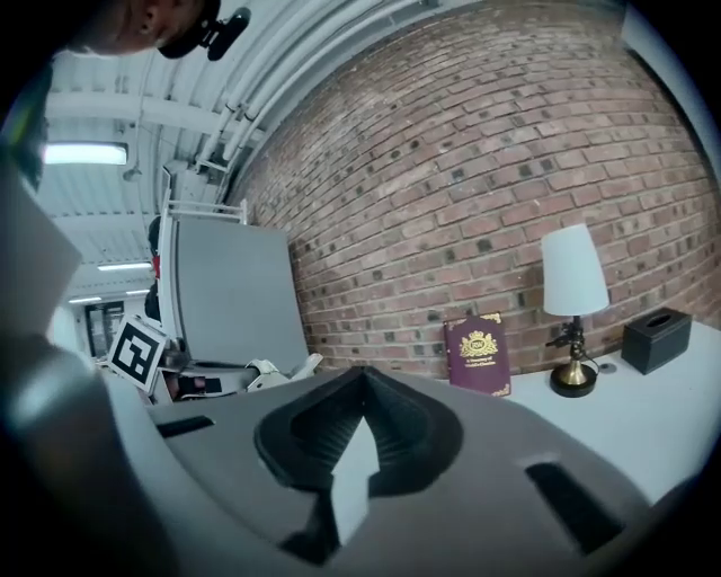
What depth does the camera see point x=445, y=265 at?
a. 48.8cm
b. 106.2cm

a.

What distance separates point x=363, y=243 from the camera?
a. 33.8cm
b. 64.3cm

b.

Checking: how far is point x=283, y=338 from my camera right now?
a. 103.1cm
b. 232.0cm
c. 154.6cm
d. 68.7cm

d.

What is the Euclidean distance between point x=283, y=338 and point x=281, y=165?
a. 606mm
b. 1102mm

b.

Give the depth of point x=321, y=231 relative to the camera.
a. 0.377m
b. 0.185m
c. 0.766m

c.

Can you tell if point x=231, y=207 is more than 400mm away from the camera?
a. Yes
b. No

a.

